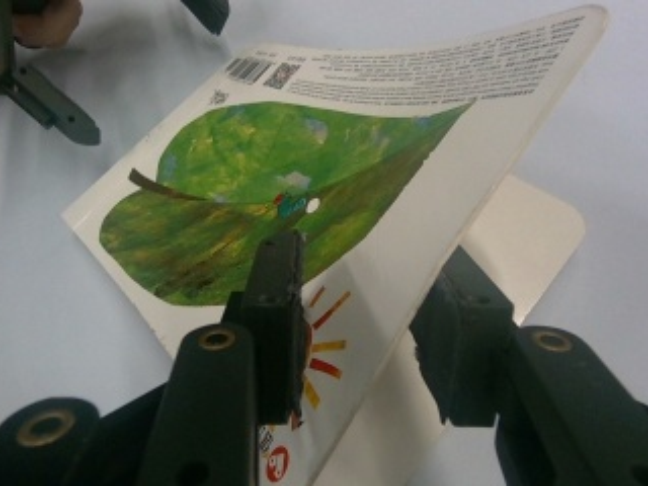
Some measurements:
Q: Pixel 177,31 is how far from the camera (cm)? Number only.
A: 28.3
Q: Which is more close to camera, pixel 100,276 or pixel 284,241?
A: pixel 284,241
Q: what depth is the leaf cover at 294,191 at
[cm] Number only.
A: 18.1
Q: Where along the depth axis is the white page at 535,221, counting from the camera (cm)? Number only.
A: 16.9
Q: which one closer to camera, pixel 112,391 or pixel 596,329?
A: pixel 596,329
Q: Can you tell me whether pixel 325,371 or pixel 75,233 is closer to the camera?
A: pixel 325,371
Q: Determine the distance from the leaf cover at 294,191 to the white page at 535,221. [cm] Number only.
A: 9.5
